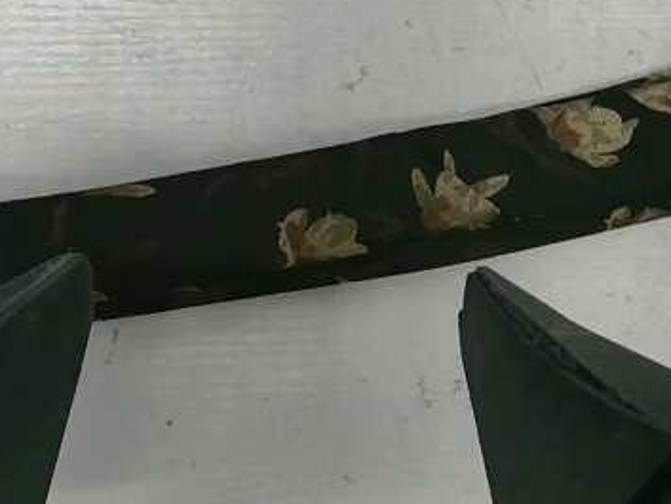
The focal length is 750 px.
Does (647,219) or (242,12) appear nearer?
(242,12)

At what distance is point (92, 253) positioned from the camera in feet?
0.663

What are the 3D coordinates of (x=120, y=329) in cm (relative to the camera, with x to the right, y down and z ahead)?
(-6.1, 2.2, 21.3)

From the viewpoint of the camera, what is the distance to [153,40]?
20.0cm

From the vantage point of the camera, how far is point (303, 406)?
0.760ft

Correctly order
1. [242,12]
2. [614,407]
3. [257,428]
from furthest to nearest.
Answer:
[257,428], [242,12], [614,407]

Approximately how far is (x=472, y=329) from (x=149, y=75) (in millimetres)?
115

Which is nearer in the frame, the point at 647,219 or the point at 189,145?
the point at 189,145

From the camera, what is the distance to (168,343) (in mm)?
217

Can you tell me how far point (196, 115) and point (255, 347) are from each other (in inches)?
2.77

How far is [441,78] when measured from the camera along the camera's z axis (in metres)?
0.223

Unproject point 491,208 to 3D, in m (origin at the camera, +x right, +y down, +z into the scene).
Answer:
(0.047, -0.013, 0.228)

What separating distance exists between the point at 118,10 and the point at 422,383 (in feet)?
0.472

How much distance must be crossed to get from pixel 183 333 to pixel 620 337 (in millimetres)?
144

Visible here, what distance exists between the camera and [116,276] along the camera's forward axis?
0.205 metres

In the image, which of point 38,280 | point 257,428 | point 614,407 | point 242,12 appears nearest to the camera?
point 614,407

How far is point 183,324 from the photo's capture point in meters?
0.217

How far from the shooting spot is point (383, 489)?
24.4 centimetres

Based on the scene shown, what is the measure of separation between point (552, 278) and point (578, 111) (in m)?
0.054

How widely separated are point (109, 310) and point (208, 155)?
0.052 m

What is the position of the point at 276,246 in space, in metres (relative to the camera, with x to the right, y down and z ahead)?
(-0.017, -0.002, 0.215)

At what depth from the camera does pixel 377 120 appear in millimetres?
221

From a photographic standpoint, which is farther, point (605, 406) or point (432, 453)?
point (432, 453)
